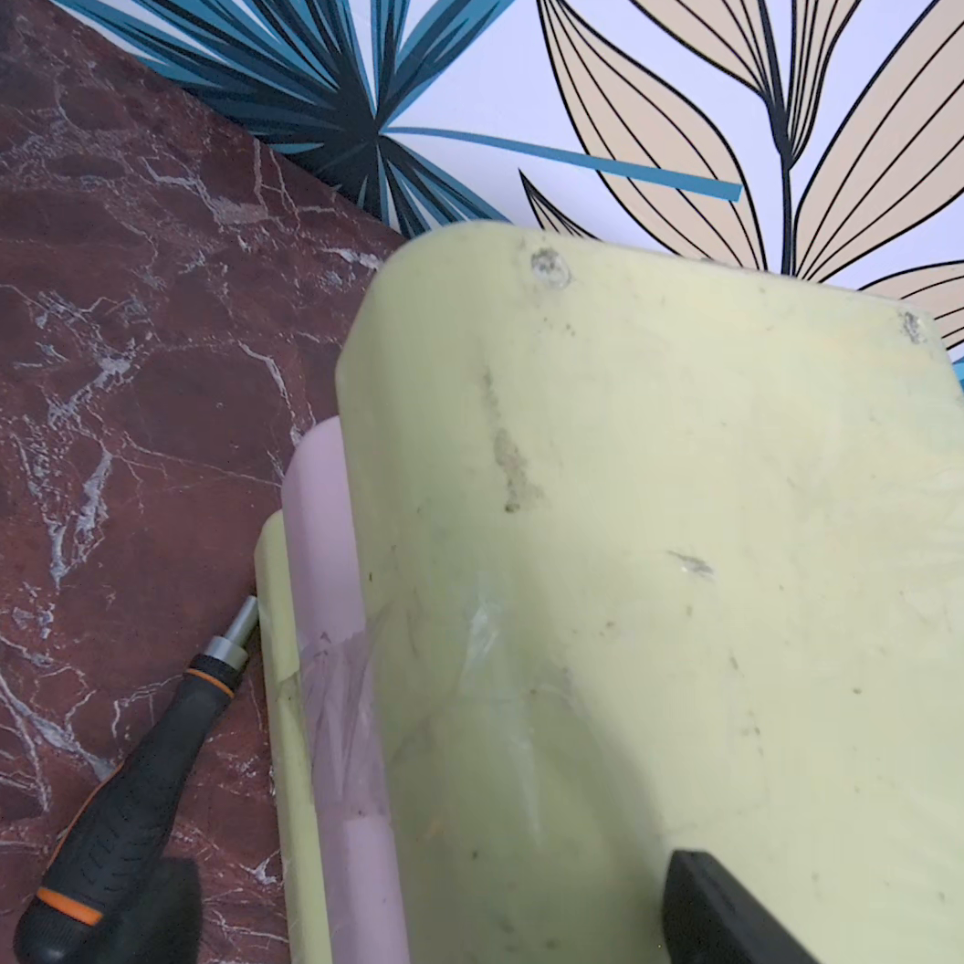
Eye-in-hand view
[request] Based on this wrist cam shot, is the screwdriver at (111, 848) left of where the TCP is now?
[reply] yep
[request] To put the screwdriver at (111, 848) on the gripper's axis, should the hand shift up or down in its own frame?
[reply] down
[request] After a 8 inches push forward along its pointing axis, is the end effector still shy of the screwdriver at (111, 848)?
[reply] nope
